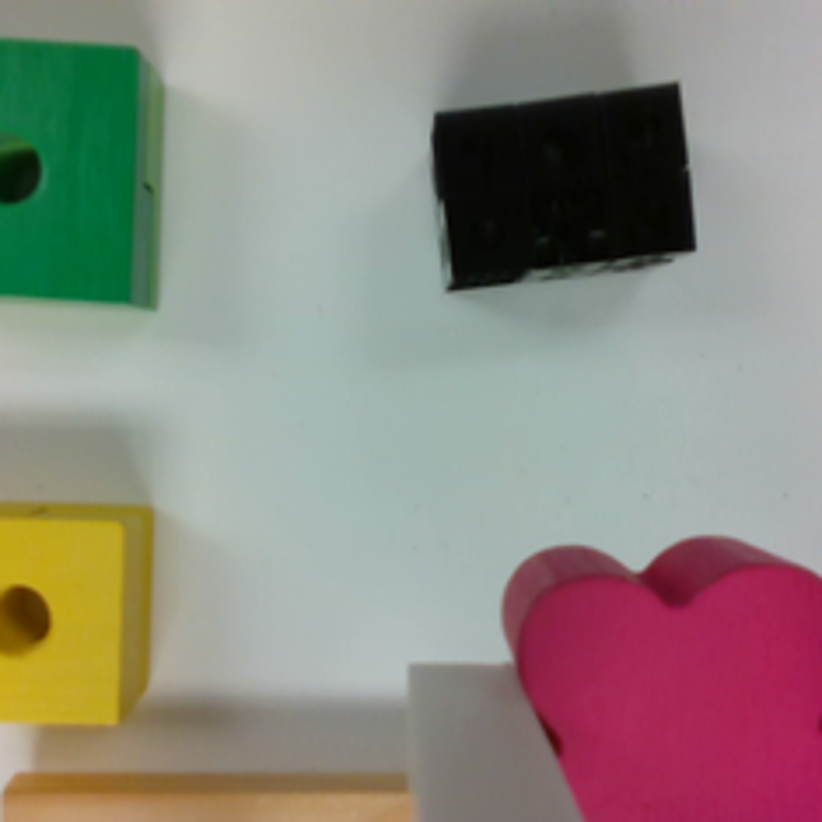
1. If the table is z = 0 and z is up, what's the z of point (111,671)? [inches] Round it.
1
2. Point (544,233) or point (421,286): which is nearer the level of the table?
point (421,286)
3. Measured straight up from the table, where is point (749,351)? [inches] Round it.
0
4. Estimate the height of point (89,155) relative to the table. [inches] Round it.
1
